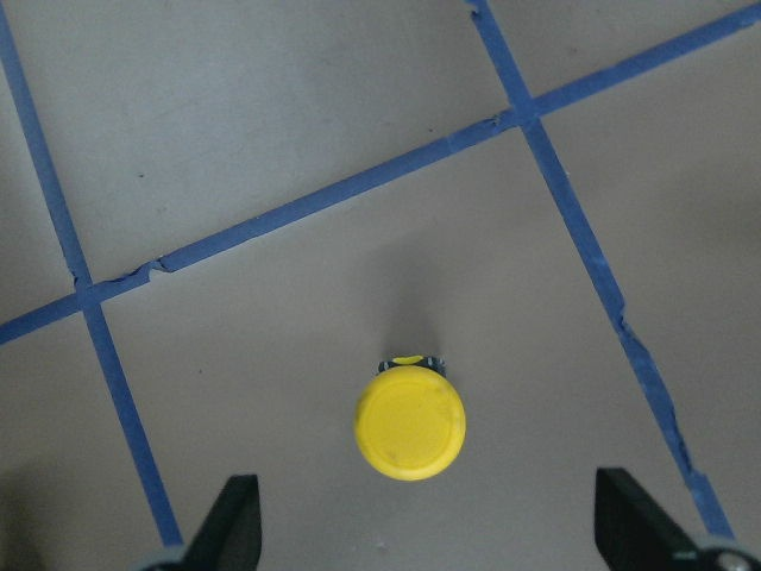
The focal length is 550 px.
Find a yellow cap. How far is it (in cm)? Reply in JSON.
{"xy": [410, 413], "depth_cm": 19.2}
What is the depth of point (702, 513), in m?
0.24
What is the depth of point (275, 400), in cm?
26.9
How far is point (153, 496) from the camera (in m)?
0.27
